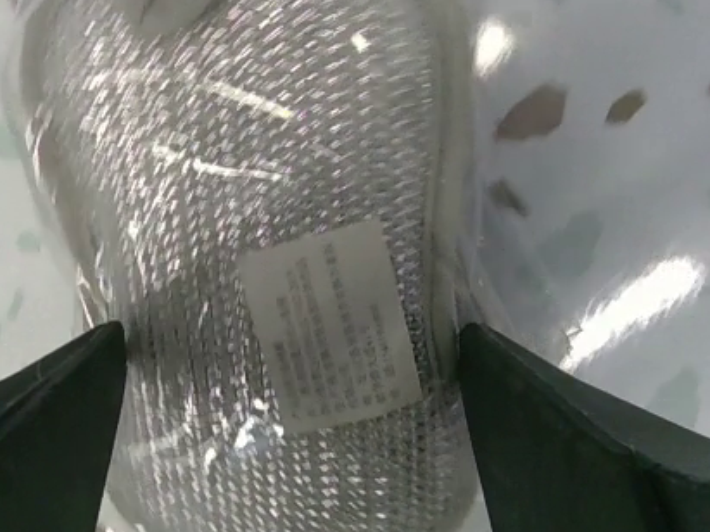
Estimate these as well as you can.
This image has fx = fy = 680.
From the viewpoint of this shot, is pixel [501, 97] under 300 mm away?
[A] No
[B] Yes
[B]
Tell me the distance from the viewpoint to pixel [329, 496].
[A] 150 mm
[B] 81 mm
[A]
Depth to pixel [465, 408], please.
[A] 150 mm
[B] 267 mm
[A]
